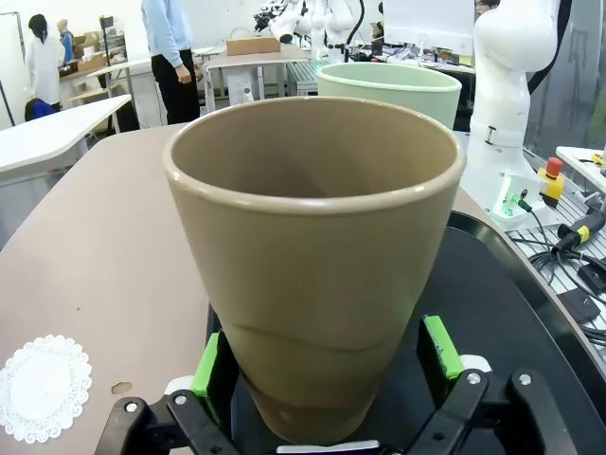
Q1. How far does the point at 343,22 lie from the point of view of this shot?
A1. Maybe 65.2 in.

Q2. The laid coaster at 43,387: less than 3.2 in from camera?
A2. Nope.

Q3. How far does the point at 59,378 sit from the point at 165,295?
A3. That's roughly 4.4 in.

